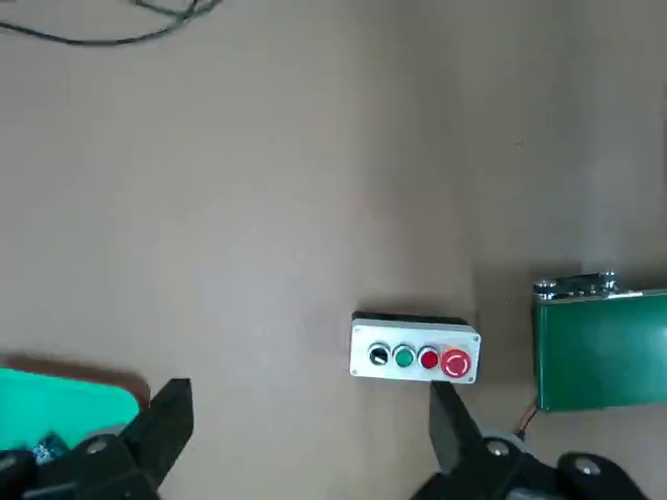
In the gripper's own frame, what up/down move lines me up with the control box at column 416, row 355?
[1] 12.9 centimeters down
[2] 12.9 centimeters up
[1]
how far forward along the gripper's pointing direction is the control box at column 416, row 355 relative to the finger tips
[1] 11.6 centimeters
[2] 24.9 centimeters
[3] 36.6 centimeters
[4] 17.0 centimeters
[3]
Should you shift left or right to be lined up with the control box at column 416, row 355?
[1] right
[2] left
[1]
